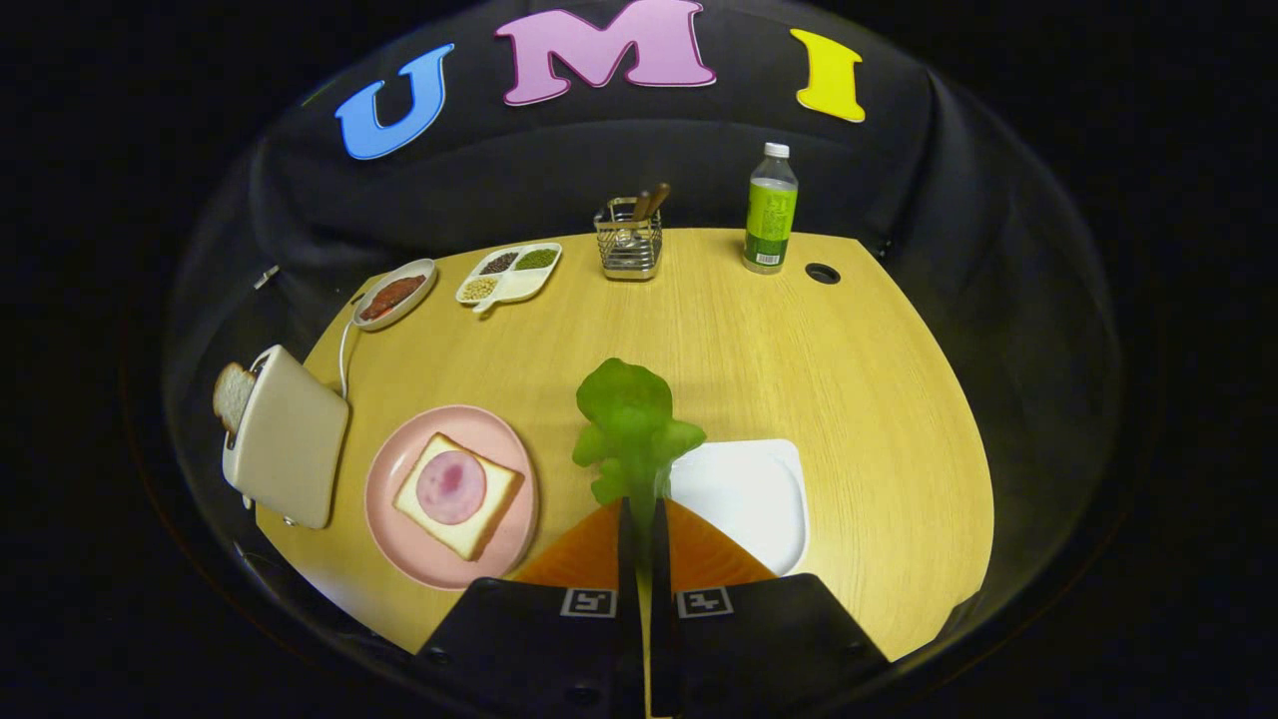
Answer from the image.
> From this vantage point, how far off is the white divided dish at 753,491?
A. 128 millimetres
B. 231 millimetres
B.
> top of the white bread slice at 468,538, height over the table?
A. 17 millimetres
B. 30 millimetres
B.
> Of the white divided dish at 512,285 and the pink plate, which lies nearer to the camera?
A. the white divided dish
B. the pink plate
B.
